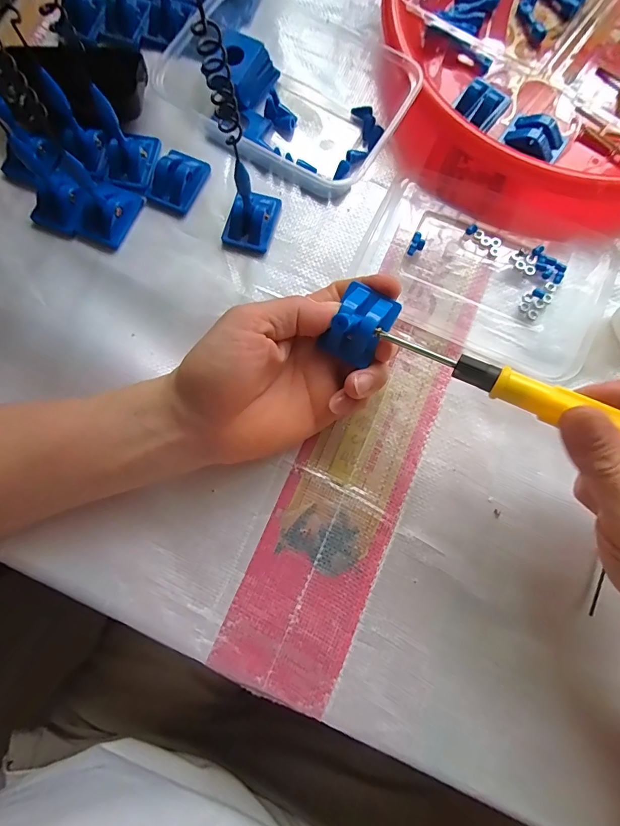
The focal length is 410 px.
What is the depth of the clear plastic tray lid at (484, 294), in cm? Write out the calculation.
Endpoints: (361, 241), (600, 320)
True span ~ 17.9 cm
Span in pixels = sqrt((600 - 361)**2 + (320 - 241)**2) = 252 px
Distance = focal length * true span / span in pixels = 410 * 17.9 / 252 = 29.1 cm
